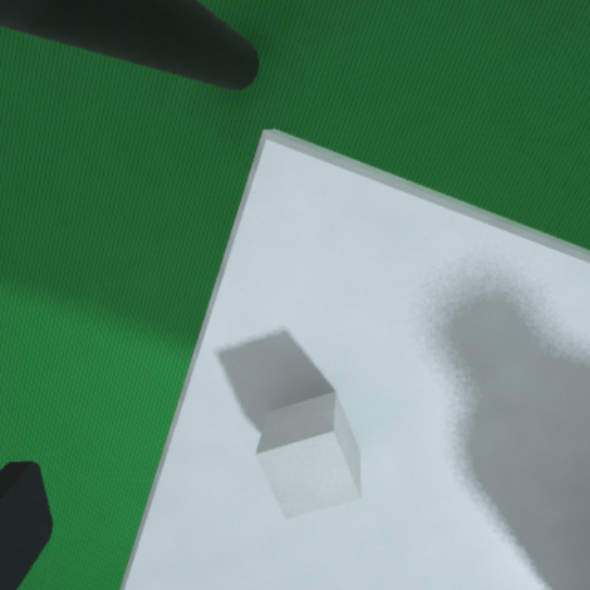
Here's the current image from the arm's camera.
1. Looking at this photo, what's the depth of the block near column 310, row 456? Roughly is fine. Say it as you would aloud.
Sixteen centimetres
2. What's farther from the viewpoint: pixel column 547, row 206 or pixel column 338, row 252?
Pixel column 547, row 206
3. pixel column 543, row 376 vs pixel column 543, row 32, which is further away
Pixel column 543, row 32
4. How much is the distance from the block near column 310, row 456 to pixel column 178, row 172? Roughly is fine. Say it as you would aloud.
Ninety-four centimetres
